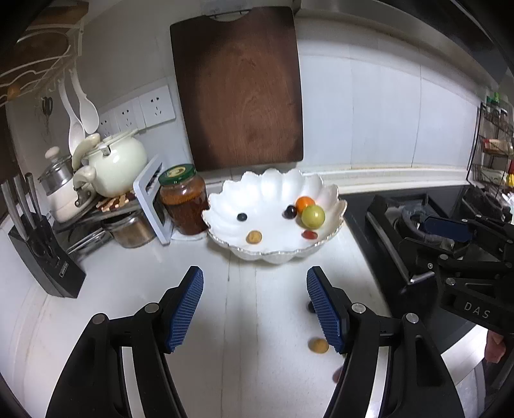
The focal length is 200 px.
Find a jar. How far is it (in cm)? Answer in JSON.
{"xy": [183, 203], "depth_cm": 37.0}
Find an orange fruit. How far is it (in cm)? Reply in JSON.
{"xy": [304, 203], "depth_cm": 40.7}
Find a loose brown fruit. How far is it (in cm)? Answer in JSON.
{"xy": [318, 346], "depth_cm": 20.8}
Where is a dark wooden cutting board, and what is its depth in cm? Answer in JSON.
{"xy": [241, 87], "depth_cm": 35.0}
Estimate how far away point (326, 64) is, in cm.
32.9
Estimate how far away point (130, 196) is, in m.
0.361
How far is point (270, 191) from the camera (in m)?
0.494
